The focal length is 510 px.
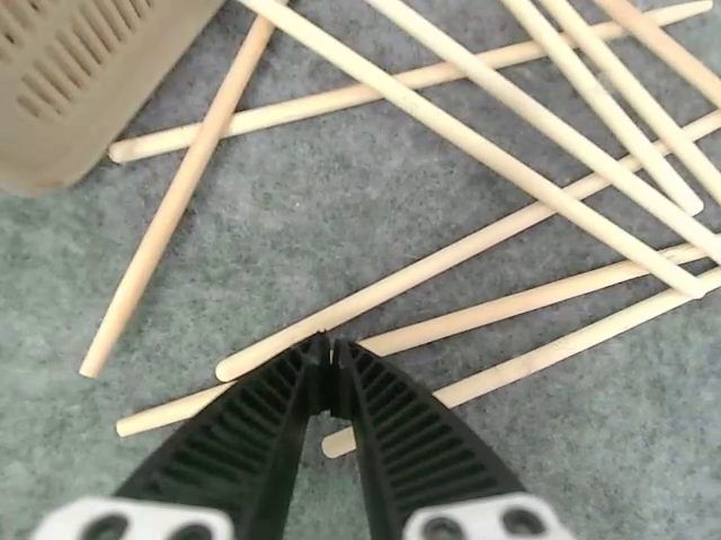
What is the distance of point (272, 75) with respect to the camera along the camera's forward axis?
0.152 m

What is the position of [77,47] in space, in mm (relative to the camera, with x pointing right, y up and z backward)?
(-64, 50, -118)

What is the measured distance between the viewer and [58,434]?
0.430 feet

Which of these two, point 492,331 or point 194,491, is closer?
point 194,491

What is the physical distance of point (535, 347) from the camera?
0.491ft

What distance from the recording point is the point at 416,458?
0.289ft

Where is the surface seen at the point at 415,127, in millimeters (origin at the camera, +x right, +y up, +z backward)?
(18, 41, -155)

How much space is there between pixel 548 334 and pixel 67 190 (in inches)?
5.55

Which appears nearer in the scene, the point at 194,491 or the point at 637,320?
the point at 194,491

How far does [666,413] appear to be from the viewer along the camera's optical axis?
0.152m

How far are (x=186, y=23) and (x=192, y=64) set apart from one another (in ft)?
0.036

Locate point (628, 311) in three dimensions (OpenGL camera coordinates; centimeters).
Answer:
(8.1, -1.4, -15.3)

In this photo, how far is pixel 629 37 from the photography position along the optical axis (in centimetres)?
16.7

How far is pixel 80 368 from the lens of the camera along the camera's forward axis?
0.134m

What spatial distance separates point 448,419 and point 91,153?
0.114 meters

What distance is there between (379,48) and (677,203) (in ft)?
0.335

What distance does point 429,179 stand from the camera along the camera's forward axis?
15.3 cm

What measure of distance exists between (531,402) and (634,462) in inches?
1.39

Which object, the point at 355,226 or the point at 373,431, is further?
the point at 355,226

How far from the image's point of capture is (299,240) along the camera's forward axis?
0.477ft

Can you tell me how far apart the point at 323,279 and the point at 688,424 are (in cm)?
11.7
